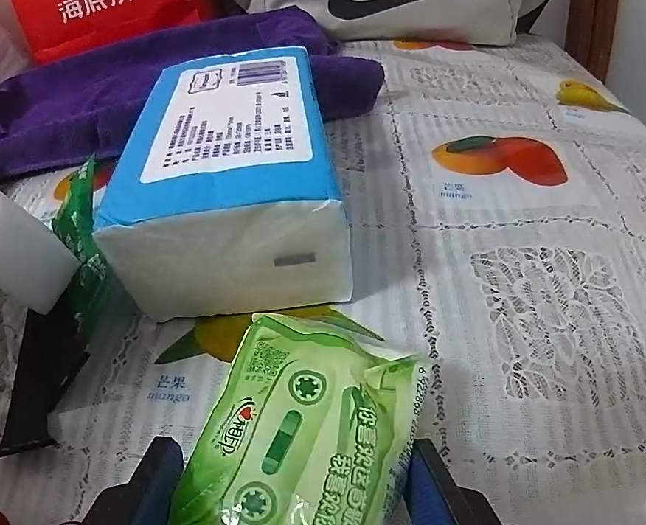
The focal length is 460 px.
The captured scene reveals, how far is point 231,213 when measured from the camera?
0.477 ft

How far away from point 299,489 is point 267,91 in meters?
0.172

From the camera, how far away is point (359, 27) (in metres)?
0.423

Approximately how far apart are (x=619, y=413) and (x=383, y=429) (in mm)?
105

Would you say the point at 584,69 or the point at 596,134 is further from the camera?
the point at 584,69

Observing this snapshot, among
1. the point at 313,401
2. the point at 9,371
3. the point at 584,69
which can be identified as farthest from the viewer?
the point at 584,69

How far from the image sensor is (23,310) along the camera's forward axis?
0.638 ft

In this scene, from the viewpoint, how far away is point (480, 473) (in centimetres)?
12.8

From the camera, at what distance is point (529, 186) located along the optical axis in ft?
0.769

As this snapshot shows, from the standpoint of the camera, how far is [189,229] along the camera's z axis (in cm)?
14.7

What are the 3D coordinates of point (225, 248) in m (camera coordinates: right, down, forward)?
(-0.034, -0.005, 0.156)

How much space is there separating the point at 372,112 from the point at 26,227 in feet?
0.756

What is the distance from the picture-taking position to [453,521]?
7.4 centimetres

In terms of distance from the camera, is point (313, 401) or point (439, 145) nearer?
point (313, 401)

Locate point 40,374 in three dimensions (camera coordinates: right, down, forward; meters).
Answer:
(-0.117, 0.043, 0.159)

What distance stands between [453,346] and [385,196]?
0.314 feet

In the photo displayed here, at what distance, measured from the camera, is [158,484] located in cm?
8.4

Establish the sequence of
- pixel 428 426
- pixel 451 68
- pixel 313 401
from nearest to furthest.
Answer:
pixel 313 401 → pixel 428 426 → pixel 451 68

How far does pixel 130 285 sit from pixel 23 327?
3.08 inches

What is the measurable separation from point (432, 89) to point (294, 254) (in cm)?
23.8

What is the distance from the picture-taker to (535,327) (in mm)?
167

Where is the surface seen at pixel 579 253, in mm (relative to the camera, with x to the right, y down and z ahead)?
(125, -9, 197)

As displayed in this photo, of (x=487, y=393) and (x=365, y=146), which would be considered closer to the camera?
(x=487, y=393)
